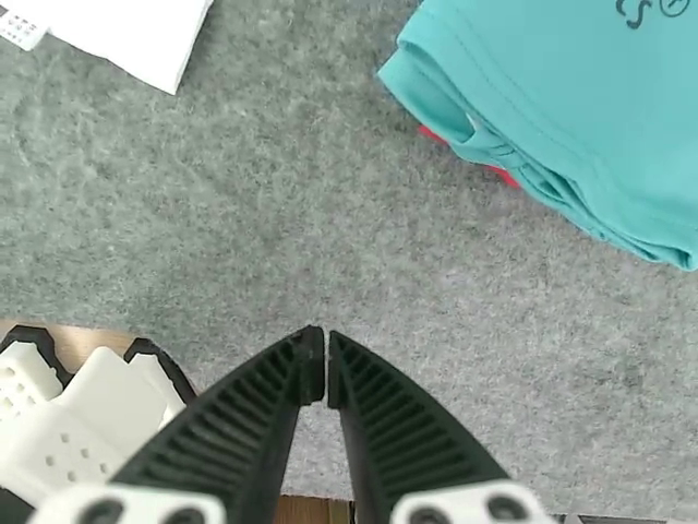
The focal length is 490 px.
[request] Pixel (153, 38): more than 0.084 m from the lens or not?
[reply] Yes.
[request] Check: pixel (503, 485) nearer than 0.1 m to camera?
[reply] Yes.
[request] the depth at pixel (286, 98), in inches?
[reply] Around 8 in.
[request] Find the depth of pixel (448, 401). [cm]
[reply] Around 27 cm.
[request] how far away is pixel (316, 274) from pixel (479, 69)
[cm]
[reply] Around 12 cm.
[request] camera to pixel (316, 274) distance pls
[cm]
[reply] Around 24 cm.
